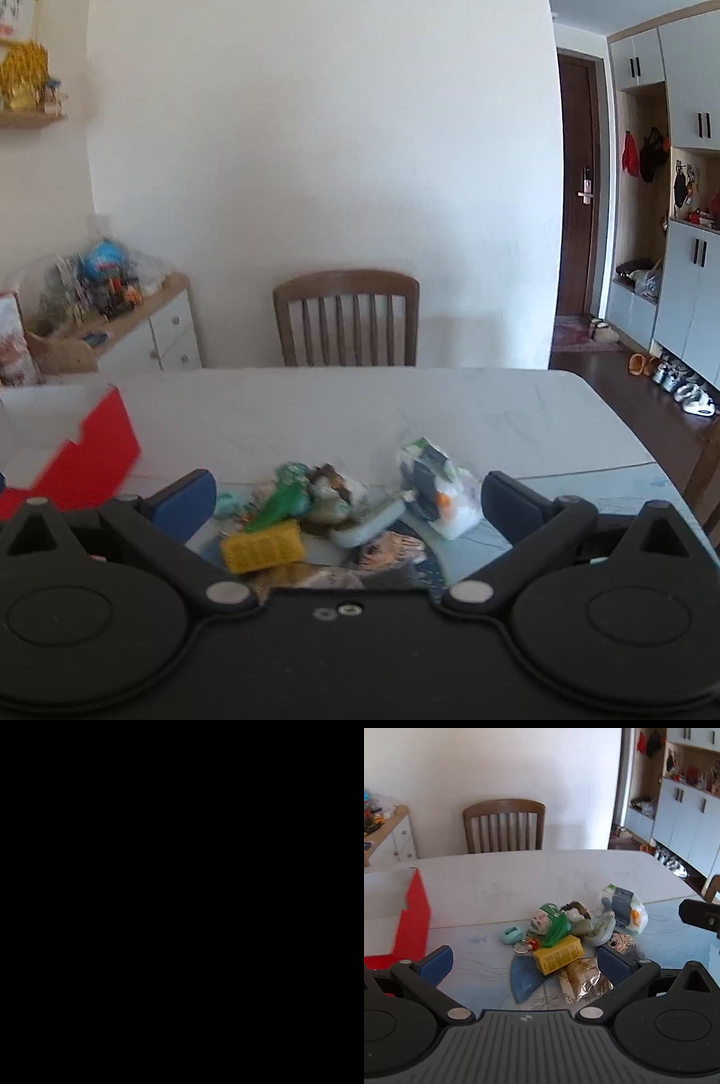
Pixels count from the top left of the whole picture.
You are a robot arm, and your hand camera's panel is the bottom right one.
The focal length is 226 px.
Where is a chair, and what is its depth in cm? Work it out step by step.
Location: (504, 825)
Endpoints: (464, 827), (544, 823)
Size in the image = sqrt((544 - 464)^2 + (827 - 823)^2) = 80 px
Actual size: about 43.5 cm
Depth = focal length * actual size / size in the image = 226 * 43.5 / 80 = 122.9 cm
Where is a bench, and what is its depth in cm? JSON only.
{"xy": [498, 873], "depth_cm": 57.6}
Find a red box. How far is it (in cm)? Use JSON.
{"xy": [413, 921], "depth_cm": 33.0}
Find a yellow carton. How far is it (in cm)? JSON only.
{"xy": [558, 959], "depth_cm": 32.1}
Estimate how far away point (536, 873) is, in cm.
57.9
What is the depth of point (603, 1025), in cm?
5.4
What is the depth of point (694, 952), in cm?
35.1
